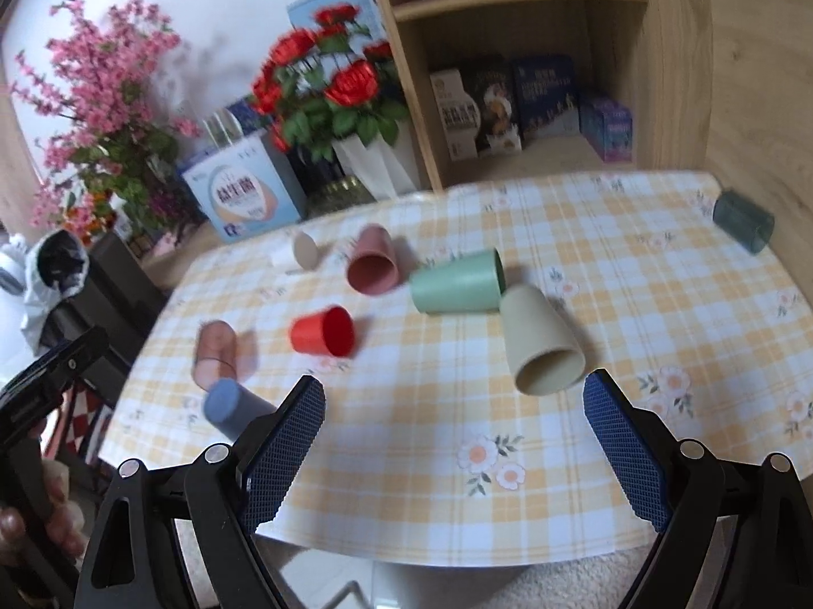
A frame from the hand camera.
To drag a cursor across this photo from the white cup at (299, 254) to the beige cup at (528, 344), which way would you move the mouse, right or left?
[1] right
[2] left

1

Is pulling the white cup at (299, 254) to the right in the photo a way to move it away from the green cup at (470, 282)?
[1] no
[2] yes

1

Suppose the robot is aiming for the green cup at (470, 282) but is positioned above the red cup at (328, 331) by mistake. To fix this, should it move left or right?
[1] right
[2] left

1

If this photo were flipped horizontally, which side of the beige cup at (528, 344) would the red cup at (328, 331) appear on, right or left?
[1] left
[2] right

2

